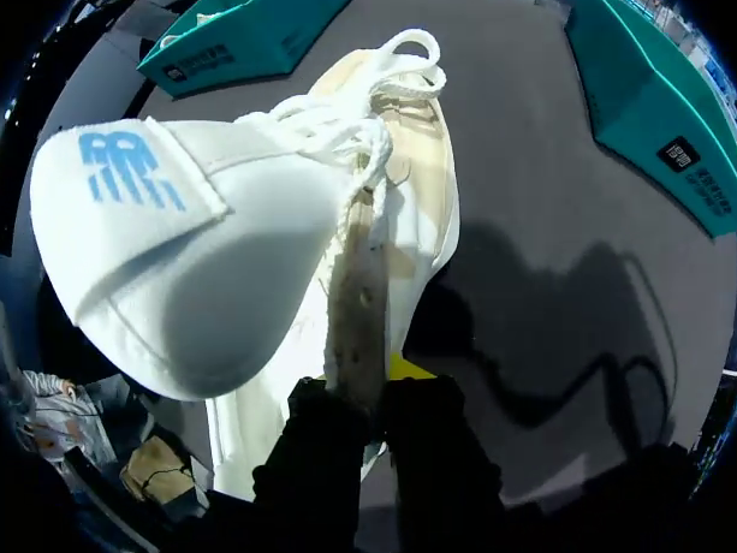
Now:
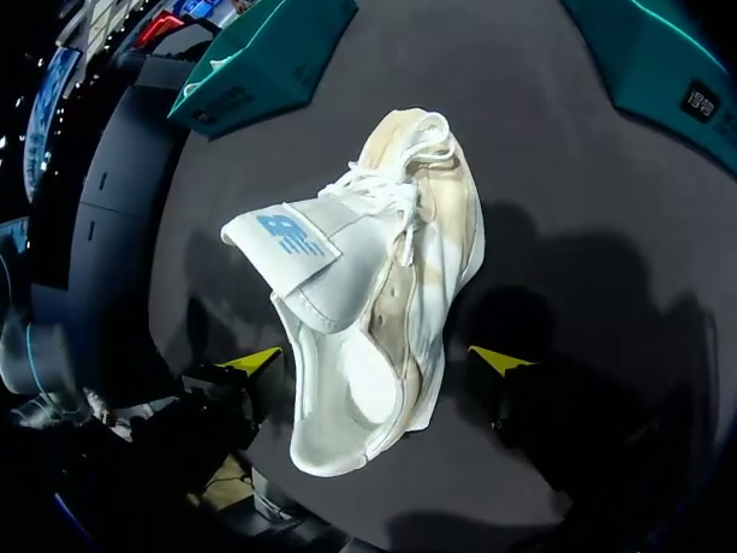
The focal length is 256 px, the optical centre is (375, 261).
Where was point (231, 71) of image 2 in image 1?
[218, 28]
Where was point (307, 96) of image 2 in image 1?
[289, 68]
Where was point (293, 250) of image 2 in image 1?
moved
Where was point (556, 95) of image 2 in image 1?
[543, 118]
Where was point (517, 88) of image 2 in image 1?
[508, 104]
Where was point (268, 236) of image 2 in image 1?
moved
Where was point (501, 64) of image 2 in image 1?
[497, 78]
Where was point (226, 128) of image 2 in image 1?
[194, 88]
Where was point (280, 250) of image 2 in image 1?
moved
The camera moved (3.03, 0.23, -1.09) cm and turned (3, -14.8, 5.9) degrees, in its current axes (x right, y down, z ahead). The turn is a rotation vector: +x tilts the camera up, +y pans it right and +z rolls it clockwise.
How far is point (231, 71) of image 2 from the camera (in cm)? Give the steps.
Same point in image 1: (218, 28)
Lens distortion: too large to triangulate
Depth: about 23.9 cm
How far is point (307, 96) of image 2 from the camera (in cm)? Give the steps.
Same point in image 1: (289, 68)
Lens distortion: too large to triangulate
Depth: about 32.0 cm
